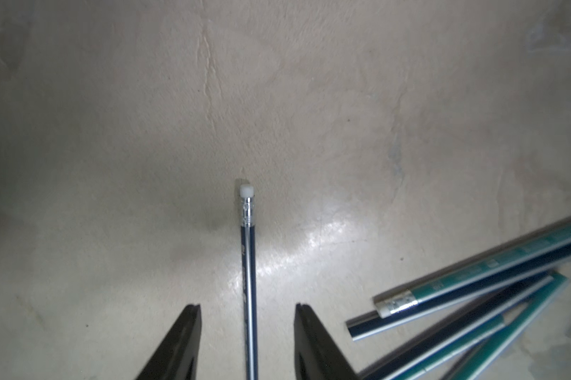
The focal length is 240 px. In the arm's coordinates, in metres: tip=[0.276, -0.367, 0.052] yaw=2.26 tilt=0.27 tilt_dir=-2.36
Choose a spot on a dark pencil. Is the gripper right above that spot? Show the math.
Dark pencil: at (249, 256)
Where the gripper would land: (254, 274)
Offset right in the picture: about -0.002 m
Offset up in the picture: about 0.010 m
Picture right, in the arm's axes = (cos(yaw), sin(yaw)) = (cos(2.26), sin(2.26)) = (-0.636, 0.772)
Picture up, in the arm's axes = (-sin(yaw), cos(yaw)) = (-0.772, -0.636)
Move = offset right * picture right + offset up * picture up = -0.002 * (-0.636, 0.772) + 0.010 * (-0.772, -0.636) = (-0.006, -0.008) m
New position = tip + move = (0.276, -0.367) + (-0.006, -0.008) = (0.270, -0.375) m
Length of the move = sqrt((-0.006)^2 + (-0.008)^2) = 0.010 m
Lined up (within 0.02 m)? 0.010 < 0.02, so yes
